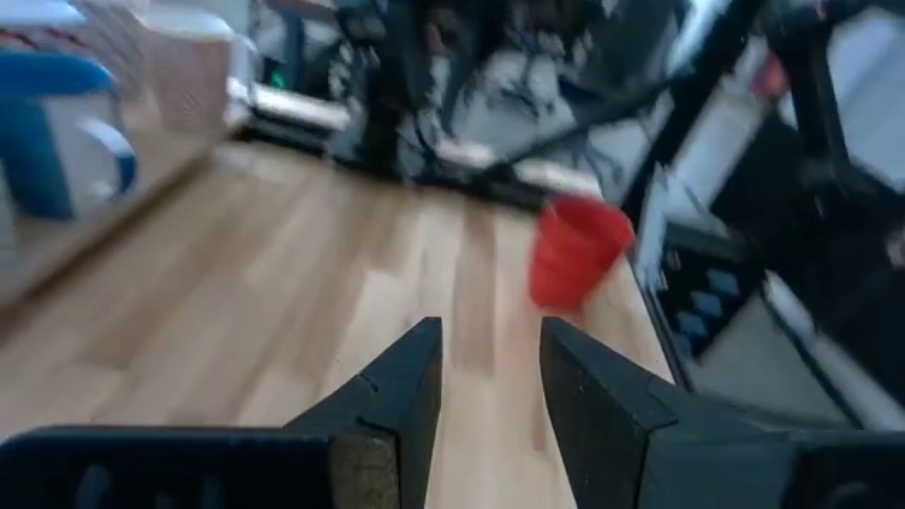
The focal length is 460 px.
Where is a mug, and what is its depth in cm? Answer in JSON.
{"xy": [67, 154], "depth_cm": 31.3}
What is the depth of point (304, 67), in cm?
170.8
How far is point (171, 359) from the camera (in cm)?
33.0
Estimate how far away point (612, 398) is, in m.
0.070
